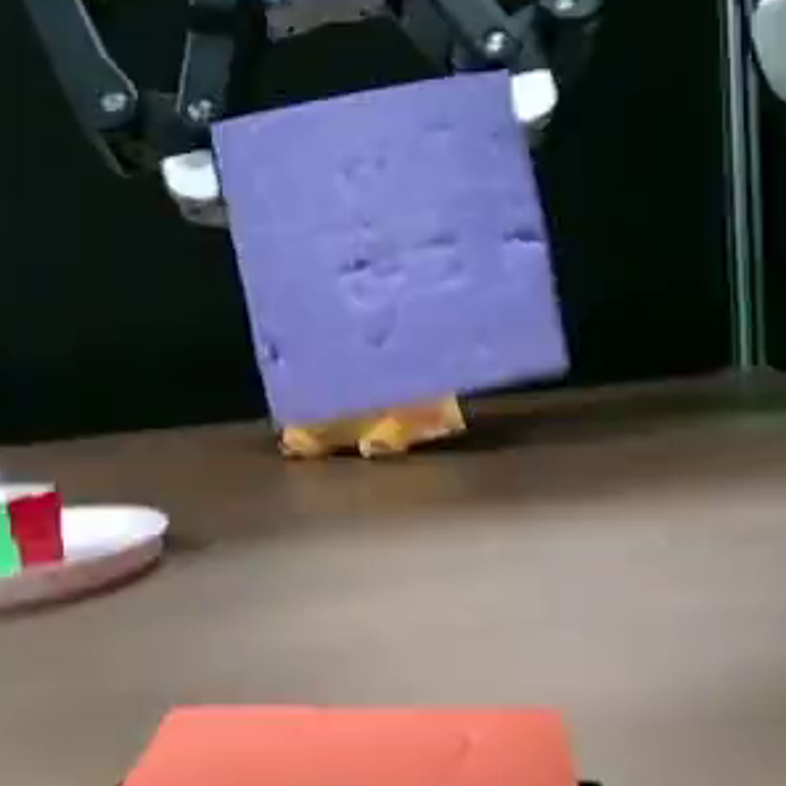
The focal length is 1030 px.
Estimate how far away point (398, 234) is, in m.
0.28
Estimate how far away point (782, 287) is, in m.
1.48
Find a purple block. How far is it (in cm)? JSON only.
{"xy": [387, 213], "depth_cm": 28.1}
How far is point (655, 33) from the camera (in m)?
1.46
